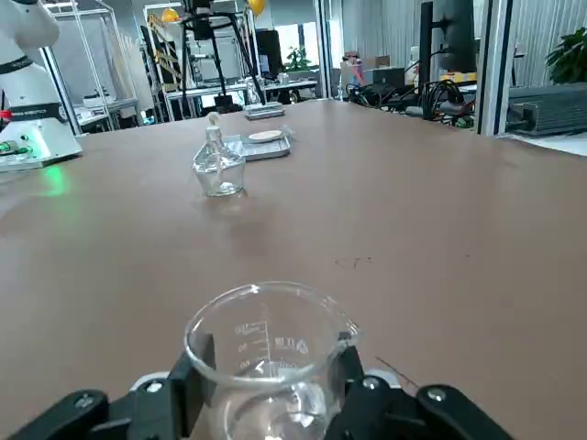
the spot at pixel (x=375, y=178) range from camera	51.7cm
the spot at pixel (x=171, y=247) minus the spot at pixel (x=62, y=325) depth	11.0cm
depth separation the spot at pixel (x=569, y=302) to the spot at pixel (x=249, y=192)	29.4cm
the spot at pixel (x=84, y=245) depth from viewpoint	41.1cm
the spot at pixel (x=272, y=294) distance from lens	18.5cm
3D dist the spot at pixel (x=249, y=192) to the spot at pixel (x=569, y=302)	39.7cm
